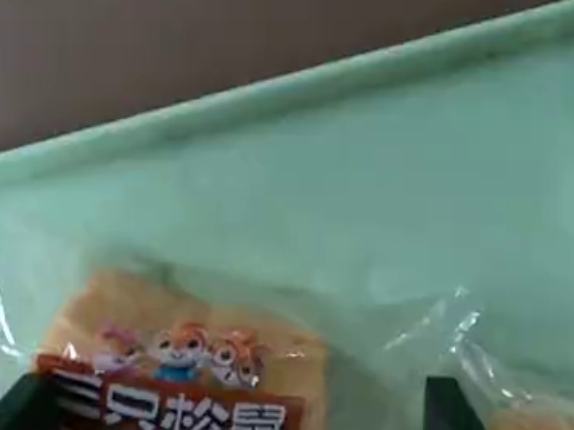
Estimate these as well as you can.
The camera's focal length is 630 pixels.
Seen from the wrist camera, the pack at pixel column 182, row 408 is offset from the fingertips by 1.3 centimeters to the left.
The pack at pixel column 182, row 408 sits 14.3 centimeters from the camera.
